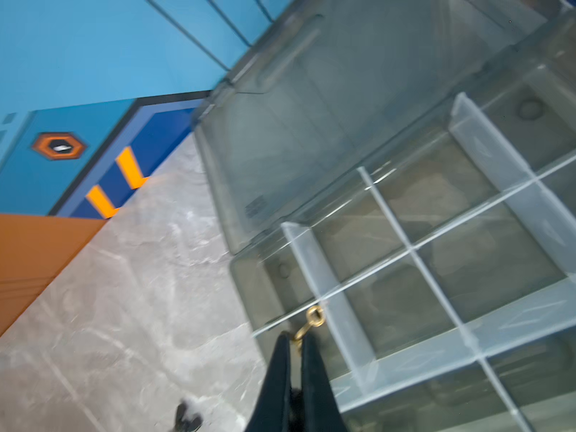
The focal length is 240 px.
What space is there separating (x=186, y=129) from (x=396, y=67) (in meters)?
0.273

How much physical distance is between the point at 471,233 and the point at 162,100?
34.5cm

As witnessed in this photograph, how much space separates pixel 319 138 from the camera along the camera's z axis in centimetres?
25.0

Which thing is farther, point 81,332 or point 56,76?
point 81,332

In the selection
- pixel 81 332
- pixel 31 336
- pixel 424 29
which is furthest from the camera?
pixel 31 336

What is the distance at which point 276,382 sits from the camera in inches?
2.78

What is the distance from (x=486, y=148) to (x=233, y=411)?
337 mm

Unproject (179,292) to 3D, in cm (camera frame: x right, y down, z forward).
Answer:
(-14.5, 9.6, 33.3)

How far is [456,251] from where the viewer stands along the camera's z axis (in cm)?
18.8

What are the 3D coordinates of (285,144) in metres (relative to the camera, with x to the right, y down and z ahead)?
(-0.002, -0.074, 0.268)

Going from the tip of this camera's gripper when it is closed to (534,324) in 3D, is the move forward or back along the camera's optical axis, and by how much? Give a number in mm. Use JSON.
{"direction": "forward", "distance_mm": 35}

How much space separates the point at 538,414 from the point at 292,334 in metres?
0.183

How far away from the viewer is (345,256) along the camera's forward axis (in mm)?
228

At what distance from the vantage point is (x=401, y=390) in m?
0.201

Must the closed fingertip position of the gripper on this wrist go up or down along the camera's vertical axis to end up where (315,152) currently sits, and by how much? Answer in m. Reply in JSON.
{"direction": "up", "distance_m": 0.111}

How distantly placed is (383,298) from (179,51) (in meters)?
0.308

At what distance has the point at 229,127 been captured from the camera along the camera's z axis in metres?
0.308

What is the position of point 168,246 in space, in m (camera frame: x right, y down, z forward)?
(-0.168, 0.040, 0.349)

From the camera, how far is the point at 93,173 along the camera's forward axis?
337mm

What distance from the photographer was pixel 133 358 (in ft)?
1.211

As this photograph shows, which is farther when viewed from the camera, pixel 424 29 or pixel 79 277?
pixel 79 277

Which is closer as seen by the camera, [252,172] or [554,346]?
[554,346]

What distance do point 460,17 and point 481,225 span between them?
16.4cm

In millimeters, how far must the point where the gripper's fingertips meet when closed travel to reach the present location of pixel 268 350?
135

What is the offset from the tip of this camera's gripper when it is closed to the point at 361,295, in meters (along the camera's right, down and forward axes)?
(0.065, 0.019, 0.124)

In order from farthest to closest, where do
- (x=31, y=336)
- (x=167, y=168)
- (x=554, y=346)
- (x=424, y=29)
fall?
(x=31, y=336)
(x=167, y=168)
(x=424, y=29)
(x=554, y=346)

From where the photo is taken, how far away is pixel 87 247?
0.452 metres
